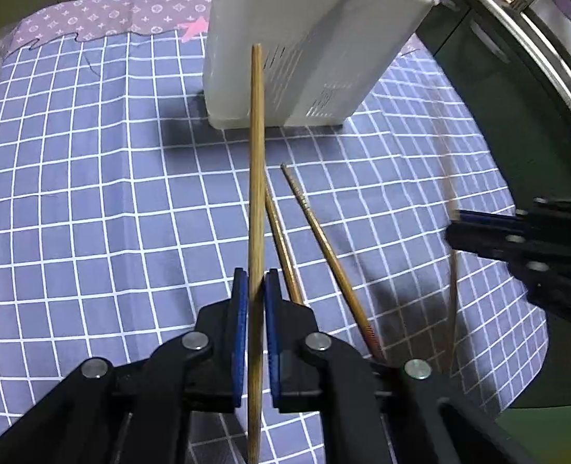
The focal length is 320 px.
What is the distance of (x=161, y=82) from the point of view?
0.836 feet

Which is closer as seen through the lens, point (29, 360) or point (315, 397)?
point (315, 397)

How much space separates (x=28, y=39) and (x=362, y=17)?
355mm

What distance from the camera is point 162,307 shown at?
0.198m

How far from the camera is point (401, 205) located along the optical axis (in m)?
0.289

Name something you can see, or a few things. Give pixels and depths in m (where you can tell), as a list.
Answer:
- wooden chopstick (256, 182)
- white slotted utensil holder (300, 30): 0.168 m
- table (76, 197): 0.200 m

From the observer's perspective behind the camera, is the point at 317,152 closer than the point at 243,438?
No

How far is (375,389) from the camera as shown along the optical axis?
0.073m

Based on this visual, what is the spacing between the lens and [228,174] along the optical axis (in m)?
0.245

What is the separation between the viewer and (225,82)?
20.0 cm

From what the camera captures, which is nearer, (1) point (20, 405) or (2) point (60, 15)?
(1) point (20, 405)

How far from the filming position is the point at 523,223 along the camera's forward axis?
0.159 meters

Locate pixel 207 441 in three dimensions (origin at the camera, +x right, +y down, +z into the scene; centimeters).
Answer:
(-4.7, 14.2, 17.7)

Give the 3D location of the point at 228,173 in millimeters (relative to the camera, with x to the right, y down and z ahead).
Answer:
(-44, -46, 246)

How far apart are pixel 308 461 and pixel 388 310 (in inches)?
5.32

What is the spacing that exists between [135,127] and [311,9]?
168mm

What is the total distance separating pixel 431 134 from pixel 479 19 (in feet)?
1.836

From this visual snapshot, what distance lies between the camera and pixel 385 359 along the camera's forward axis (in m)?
0.235
